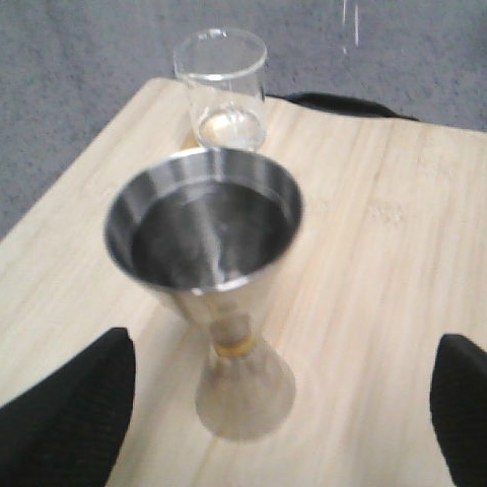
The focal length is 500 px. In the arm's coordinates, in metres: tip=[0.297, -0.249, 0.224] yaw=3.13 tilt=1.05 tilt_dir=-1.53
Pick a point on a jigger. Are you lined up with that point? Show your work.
Jigger: at (202, 227)
Where the gripper would land if lowered vertically: (298, 471)
Offset right in the image ≈ -0.024 m
Offset up in the image ≈ 0.043 m
Image right, in the arm's axes = (cos(yaw), sin(yaw)) = (cos(3.13), sin(3.13)) = (-1.000, 0.012)
Image up, in the arm's axes = (-sin(yaw), cos(yaw)) = (-0.012, -1.000)
Move = offset right * image right + offset up * image up = -0.024 * (-1.000, 0.012) + 0.043 * (-0.012, -1.000) = (0.023, -0.043) m
Target = tip + move = (0.297, -0.249) + (0.023, -0.043) = (0.320, -0.292) m
Distance to move = sqrt(0.023^2 + (-0.043)^2) = 0.049 m
Lined up (within 0.02 m)? 0.049 >= 0.02, so no
